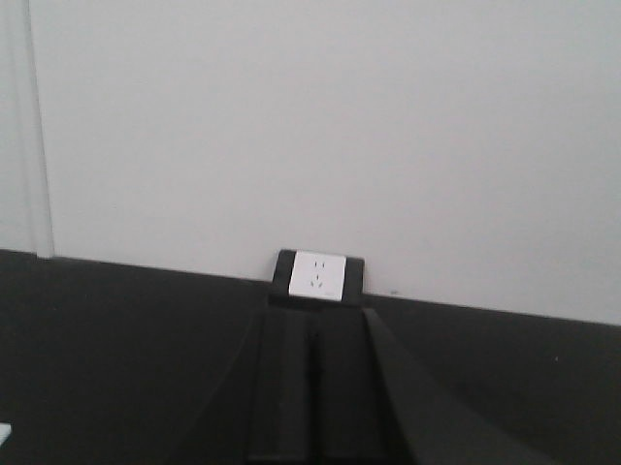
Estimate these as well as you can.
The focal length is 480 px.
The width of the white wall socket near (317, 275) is 3.4 inches.
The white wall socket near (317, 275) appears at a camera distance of 30.5 inches.
